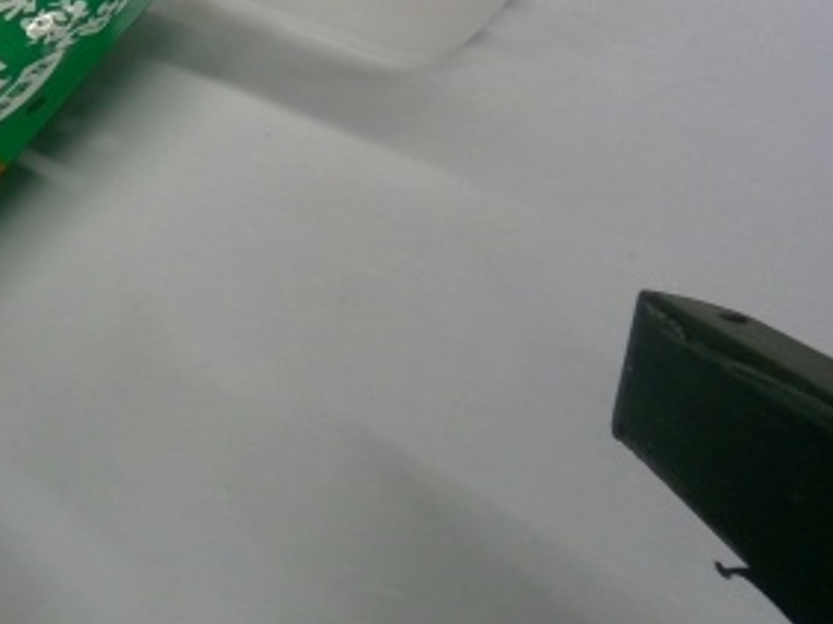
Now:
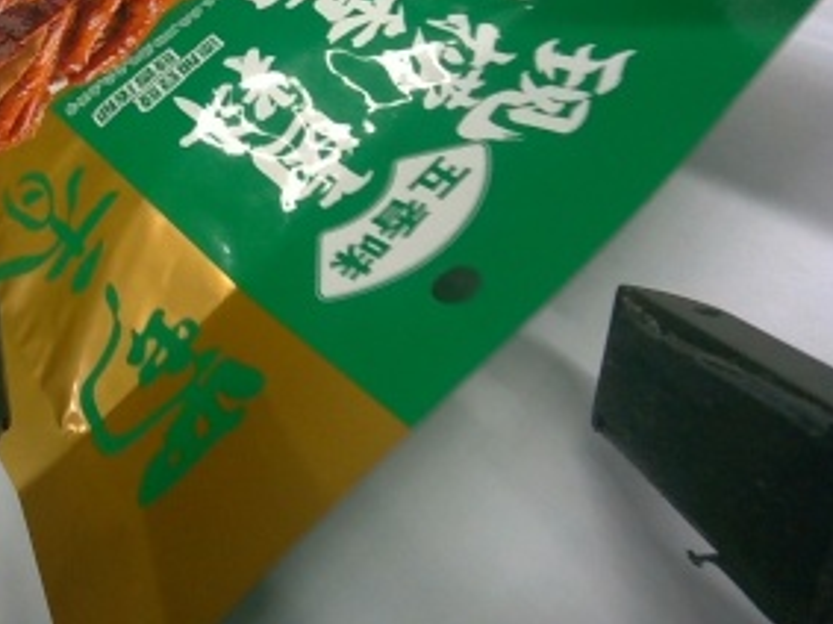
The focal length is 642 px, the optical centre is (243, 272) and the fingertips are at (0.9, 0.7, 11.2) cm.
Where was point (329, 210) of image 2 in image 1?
out of view
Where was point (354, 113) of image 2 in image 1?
[4, 50]
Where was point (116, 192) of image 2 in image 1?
out of view
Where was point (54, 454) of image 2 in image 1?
out of view
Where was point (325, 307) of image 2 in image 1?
out of view
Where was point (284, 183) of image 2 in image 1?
out of view
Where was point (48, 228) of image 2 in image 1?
out of view
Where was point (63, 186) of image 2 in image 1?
out of view
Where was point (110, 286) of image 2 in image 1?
out of view
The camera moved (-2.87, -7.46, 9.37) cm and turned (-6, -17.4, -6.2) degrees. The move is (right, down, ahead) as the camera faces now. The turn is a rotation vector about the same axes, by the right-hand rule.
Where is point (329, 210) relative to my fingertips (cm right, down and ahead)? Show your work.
In image 1: out of view, so can't triangulate
Depth ≈ 12.6 cm
Right of the camera = (x - centre x) * depth / focal length = (329 - 243) * 12.6 / 642 = 1.7 cm
Down from the camera = (y - centre y) * depth / focal length = (210 - 272) * 12.6 / 642 = -1.2 cm
Offset = (right, down, depth) - fingertips = (1.7, -1.2, 12.6) - (0.9, 0.7, 11.2) = (0.8, -1.9, 1.4) cm
If I closed now, would that point be between the fingertips? no
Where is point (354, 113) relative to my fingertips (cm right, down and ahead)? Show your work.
In image 1: (4, 50)
Lens distortion: small
With the camera's turn undone = (4, 50) rotated by (6, 17.4, 6.2) degrees = (231, -27)
Parallax in y = -27 - 113 = -140 px
Pixels from centre = -27 - 272 = -299 px
Depth = (focal length * move down - pixels from centre * move ahead) / parallax = (642 * (-7.46) - (-299) * 9.37) / (-140) = (-4789.32 - (-2801.63)) / (-140) = -1987.69 / (-140) = 14.2 cm
Right of the camera = (x - centre x) * depth / focal length = (354 - 243) * 14.2 / 642 = 2.5 cm
Down from the camera = (y - centre y) * depth / focal length = (113 - 272) * 14.2 / 642 = -3.5 cm
Offset = (right, down, depth) - fingertips = (2.5, -3.5, 14.2) - (0.9, 0.7, 11.2) = (1.6, -4.2, 3.0) cm
If I closed now, would that point be between the fingertips? no
